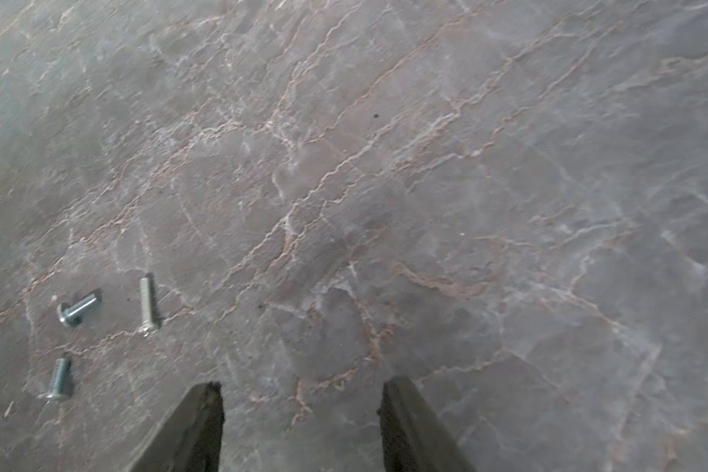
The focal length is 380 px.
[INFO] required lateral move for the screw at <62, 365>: left
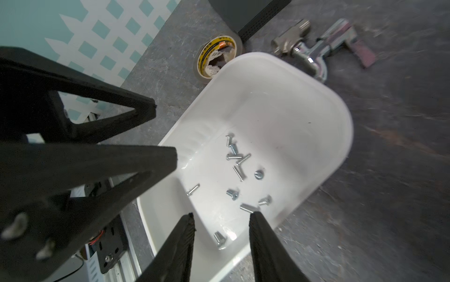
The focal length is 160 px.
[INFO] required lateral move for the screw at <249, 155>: right
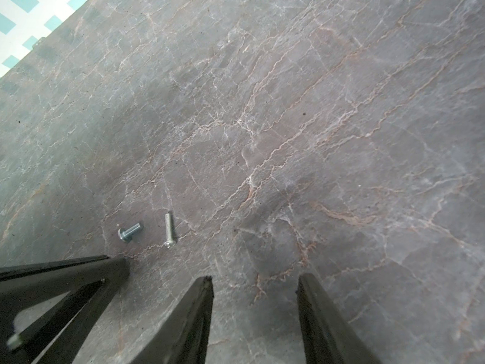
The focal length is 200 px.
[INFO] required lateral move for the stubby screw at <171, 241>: left
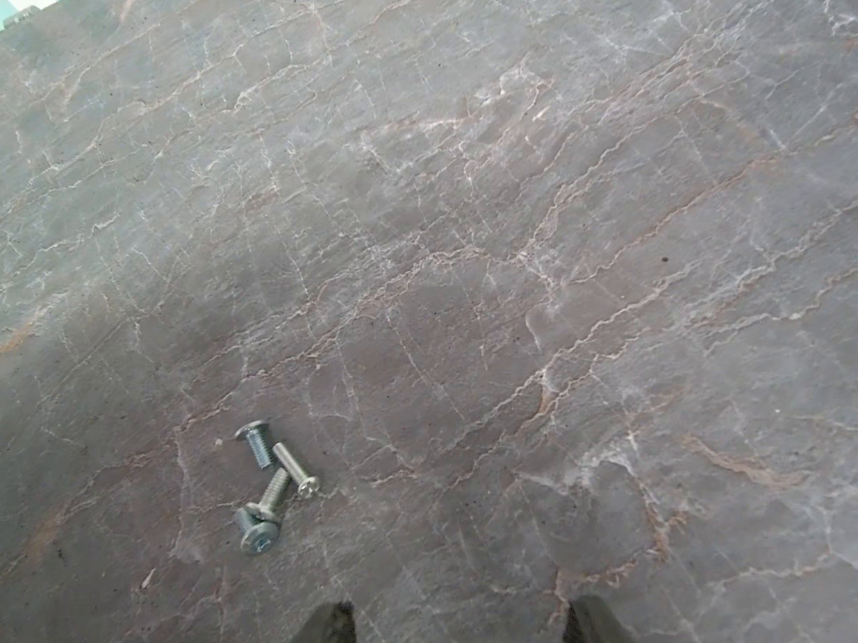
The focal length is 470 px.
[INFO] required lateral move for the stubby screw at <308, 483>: left
